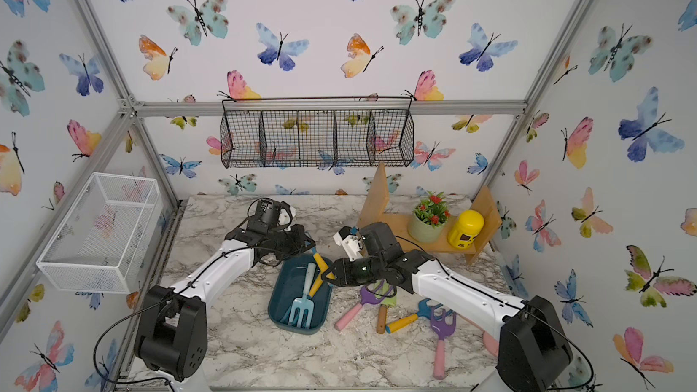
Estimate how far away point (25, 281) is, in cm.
56.4
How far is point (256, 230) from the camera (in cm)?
70.9
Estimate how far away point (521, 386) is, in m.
0.469
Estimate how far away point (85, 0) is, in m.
0.746
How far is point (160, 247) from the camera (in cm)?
116.0
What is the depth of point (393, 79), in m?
0.921
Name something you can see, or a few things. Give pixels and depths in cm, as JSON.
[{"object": "yellow canister", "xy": [469, 224], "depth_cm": 92.1}, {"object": "potted red flower plant", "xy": [433, 203], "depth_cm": 90.1}]
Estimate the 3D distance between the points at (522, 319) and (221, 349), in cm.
71.7
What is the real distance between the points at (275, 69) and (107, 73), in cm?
44.7
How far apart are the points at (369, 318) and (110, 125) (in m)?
0.916
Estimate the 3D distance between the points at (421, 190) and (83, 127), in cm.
110.2
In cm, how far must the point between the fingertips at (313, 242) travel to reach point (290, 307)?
21.1
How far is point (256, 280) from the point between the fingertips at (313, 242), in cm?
25.7
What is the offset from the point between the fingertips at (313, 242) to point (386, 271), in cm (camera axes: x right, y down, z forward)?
14.8, 5.1, -23.1
